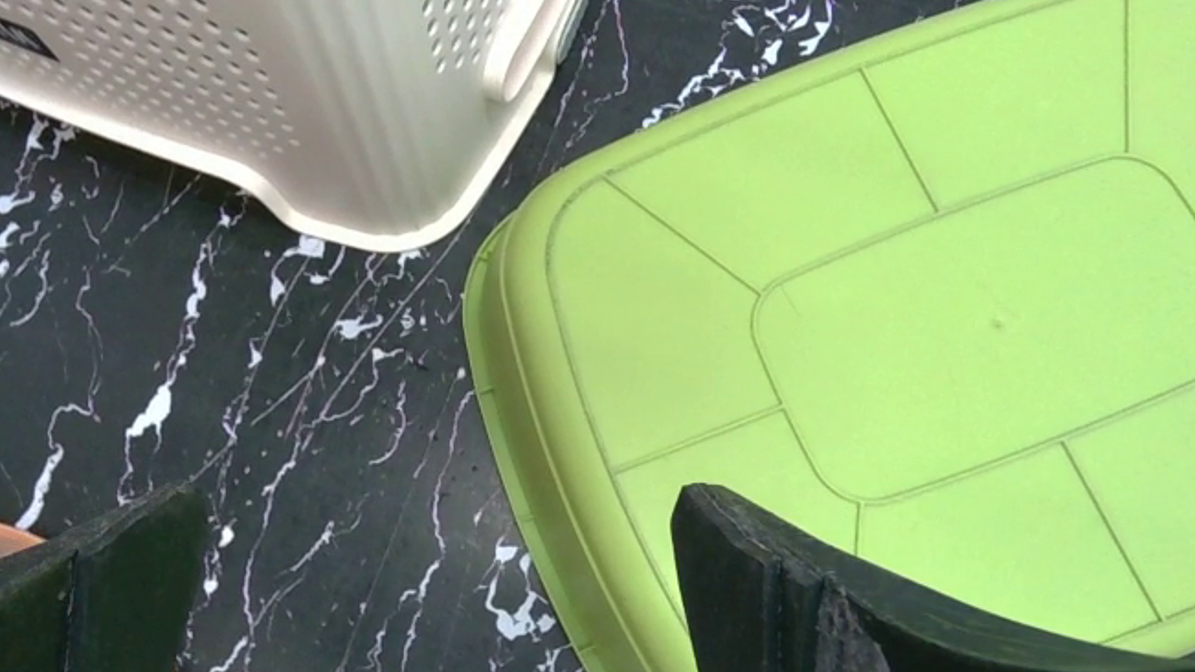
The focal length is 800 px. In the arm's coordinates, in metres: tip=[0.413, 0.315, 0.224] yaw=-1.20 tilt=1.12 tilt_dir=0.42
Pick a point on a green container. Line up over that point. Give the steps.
Green container: pixel (867, 302)
Spot straight below the gripper: (497, 558)
Error right in the image ~ 0.136 m
Error up in the image ~ 0.082 m
Image right, in the arm's axes = (cos(yaw), sin(yaw)) = (cos(-1.20), sin(-1.20)) = (0.362, -0.932)
Image up, in the arm's axes = (-sin(yaw), cos(yaw)) = (0.932, 0.362)
Move = error right * image right + error up * image up = 0.136 * (0.362, -0.932) + 0.082 * (0.932, 0.362) = (0.126, -0.097) m
Target = tip + move = (0.413, 0.315) + (0.126, -0.097) = (0.539, 0.218) m
Distance to move = sqrt(0.126**2 + (-0.097)**2) = 0.159 m
Lined up already (within 0.02 m)? 0.159 >= 0.02, so no
